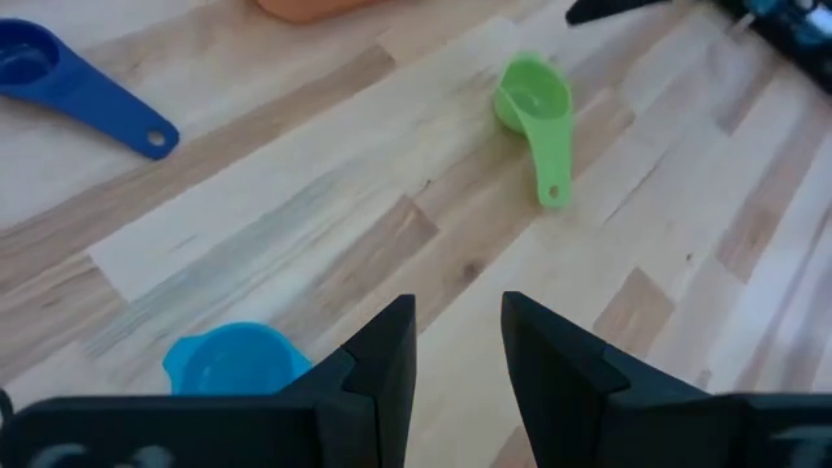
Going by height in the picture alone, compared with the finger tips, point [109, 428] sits lower.
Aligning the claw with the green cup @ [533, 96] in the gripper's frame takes 3.7 in right and 1.8 in up.
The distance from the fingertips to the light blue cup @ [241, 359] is 6.8 in.
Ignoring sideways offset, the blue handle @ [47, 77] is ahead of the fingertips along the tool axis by 6.8 in.
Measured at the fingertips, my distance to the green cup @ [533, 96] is 13.0 in.
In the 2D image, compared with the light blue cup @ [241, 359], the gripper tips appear higher.
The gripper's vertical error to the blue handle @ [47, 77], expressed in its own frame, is 2.4 in up.
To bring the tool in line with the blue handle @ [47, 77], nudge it left.
